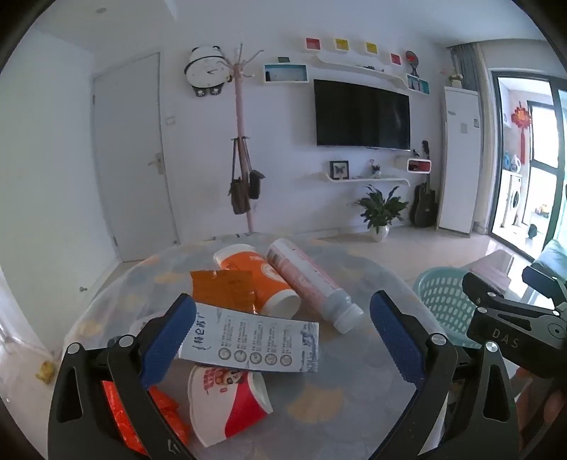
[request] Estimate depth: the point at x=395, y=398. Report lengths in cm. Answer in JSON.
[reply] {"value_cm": 16.2}
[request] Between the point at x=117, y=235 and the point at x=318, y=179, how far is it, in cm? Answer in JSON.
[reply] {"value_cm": 211.2}
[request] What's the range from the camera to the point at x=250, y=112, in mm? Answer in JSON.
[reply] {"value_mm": 1605}
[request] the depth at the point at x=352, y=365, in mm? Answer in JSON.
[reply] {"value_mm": 217}
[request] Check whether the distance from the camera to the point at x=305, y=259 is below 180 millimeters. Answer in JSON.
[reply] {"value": false}
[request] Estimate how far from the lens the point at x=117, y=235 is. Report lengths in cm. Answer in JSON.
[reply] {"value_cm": 178.1}
